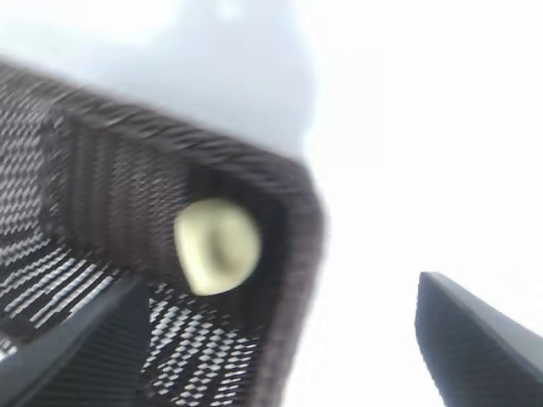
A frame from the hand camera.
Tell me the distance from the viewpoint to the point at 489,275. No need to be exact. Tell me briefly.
The point at 489,275 sits about 26 cm away.

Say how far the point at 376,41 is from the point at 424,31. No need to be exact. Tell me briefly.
About 3 cm apart.

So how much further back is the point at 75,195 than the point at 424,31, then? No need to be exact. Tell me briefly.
Roughly 9 cm farther from the camera.

